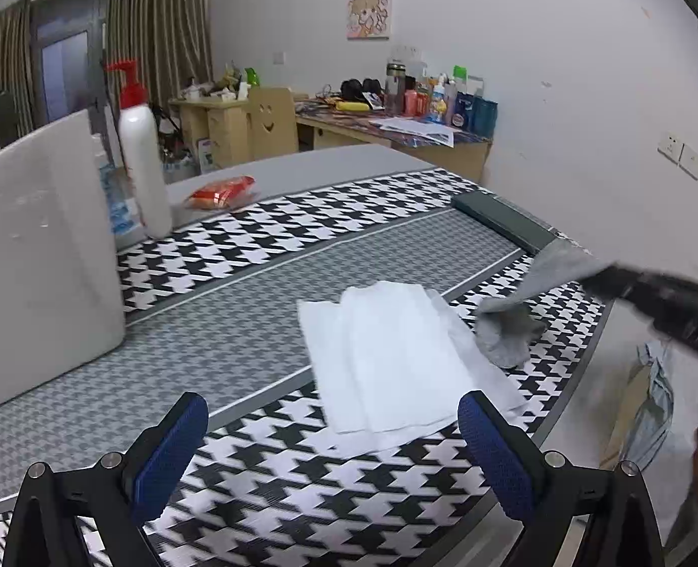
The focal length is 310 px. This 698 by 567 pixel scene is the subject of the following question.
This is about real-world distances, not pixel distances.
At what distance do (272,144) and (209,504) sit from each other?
120.4 cm

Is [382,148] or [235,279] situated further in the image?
[382,148]

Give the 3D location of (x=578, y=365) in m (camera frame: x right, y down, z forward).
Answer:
(0.186, 0.061, 0.193)

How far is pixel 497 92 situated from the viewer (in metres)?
0.890

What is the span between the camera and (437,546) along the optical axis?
102mm

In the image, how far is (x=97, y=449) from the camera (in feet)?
0.375

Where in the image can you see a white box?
(22, 256)

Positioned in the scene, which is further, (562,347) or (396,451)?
(562,347)

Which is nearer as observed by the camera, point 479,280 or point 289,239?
point 479,280

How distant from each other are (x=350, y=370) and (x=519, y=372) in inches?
4.73

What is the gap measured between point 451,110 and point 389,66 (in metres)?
0.290

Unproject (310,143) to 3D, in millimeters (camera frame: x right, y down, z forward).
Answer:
(-134, -515, 1051)

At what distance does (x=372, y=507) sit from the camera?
0.118 m

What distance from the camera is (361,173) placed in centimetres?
45.4

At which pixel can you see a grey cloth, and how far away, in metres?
(511, 327), 0.219 metres

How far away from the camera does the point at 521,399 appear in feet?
0.559

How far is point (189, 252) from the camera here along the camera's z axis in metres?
0.266

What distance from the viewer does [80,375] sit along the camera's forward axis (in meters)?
0.149

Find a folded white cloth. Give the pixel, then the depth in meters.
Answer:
[379,357], 0.189 meters

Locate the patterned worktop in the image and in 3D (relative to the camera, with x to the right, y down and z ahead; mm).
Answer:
(238,256), at (-98, -25, 265)

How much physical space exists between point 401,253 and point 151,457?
25.8 cm
